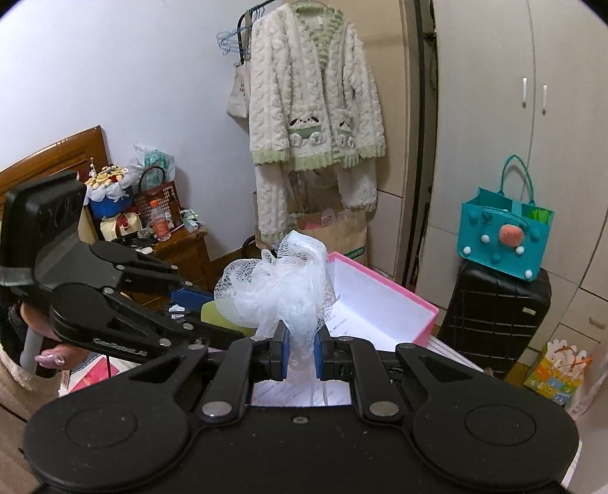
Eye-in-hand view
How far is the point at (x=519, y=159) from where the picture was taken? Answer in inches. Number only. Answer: 25.9
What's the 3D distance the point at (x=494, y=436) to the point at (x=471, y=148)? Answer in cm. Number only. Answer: 103.2
